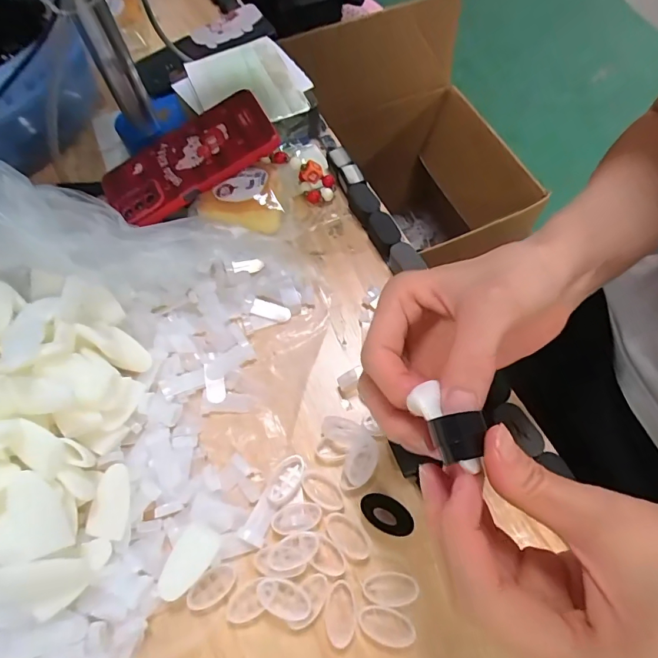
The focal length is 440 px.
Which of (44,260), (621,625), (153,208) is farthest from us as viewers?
(153,208)

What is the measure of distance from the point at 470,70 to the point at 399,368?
63.91 inches

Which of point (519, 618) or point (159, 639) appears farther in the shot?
point (159, 639)

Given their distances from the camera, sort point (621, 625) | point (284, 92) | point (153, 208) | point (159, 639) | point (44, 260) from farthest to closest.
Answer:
point (284, 92), point (153, 208), point (44, 260), point (159, 639), point (621, 625)

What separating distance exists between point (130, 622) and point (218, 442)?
113 mm

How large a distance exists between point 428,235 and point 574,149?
32.91 inches

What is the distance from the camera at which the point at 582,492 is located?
0.163 metres

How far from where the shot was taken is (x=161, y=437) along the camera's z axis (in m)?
0.302

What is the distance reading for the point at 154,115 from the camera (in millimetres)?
424

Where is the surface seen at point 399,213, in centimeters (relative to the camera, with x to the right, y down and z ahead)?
(19.2, -31.2, 118.2)

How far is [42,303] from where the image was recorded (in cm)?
31.1

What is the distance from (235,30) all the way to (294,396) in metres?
0.433

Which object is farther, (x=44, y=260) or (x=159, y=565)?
(x=44, y=260)

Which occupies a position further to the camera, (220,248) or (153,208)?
(153,208)

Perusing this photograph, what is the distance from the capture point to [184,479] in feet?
0.968

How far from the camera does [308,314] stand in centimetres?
35.6

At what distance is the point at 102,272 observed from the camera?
1.086 feet

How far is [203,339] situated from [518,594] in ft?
0.894

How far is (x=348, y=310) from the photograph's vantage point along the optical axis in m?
0.359

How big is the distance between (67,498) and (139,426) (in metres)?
0.065

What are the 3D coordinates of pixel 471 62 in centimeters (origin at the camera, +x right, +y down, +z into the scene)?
(48.2, -90.4, 147.7)

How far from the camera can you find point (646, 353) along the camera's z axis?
0.328 metres

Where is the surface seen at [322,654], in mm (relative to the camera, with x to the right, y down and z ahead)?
(-4, 188, 252)
